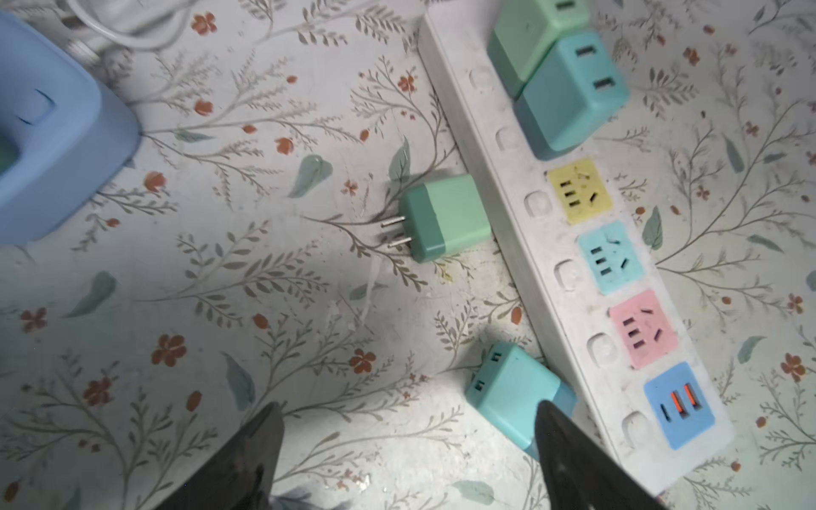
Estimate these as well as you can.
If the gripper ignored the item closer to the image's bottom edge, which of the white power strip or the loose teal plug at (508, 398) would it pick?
The white power strip.
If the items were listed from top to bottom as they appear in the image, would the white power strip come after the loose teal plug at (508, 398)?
No.
